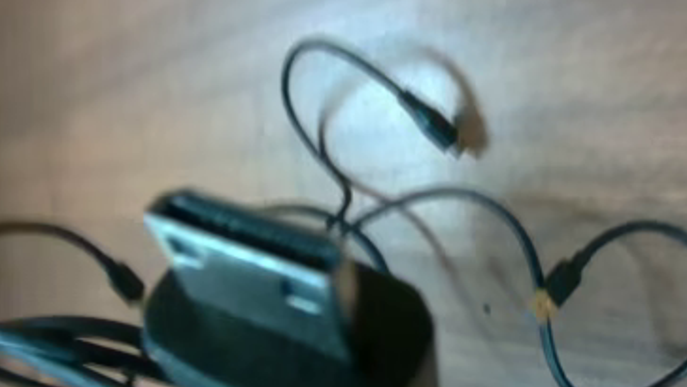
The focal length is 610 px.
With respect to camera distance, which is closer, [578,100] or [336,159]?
[578,100]

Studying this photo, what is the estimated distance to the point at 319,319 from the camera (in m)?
0.058

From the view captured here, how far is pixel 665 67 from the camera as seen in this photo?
0.300 metres

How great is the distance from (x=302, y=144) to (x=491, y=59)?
0.534 ft

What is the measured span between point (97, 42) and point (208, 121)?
19.8 centimetres

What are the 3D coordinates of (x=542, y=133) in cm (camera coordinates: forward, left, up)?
(34.3, -11.3, 3.4)

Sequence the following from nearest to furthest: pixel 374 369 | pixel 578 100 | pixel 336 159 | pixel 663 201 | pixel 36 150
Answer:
pixel 374 369 → pixel 663 201 → pixel 578 100 → pixel 336 159 → pixel 36 150

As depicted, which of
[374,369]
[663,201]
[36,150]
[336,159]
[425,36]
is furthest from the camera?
[36,150]

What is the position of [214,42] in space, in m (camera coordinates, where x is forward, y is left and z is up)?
(0.527, 0.107, 0.125)

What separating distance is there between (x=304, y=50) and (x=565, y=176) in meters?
0.217

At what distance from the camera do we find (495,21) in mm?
359

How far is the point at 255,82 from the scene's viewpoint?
1.629ft

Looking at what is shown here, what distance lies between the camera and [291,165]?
1.559ft

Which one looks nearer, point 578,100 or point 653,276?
point 653,276

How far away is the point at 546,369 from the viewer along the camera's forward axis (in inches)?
13.71

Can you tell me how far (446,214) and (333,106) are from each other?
11.9 cm

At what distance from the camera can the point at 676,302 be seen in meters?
0.300

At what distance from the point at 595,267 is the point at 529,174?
2.52 inches

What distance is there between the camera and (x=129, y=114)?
2.031 ft

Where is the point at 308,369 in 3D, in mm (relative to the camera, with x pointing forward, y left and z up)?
(61, 3, -18)

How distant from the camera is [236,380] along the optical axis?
61mm

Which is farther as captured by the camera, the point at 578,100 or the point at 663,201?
the point at 578,100

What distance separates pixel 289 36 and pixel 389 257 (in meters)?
0.183
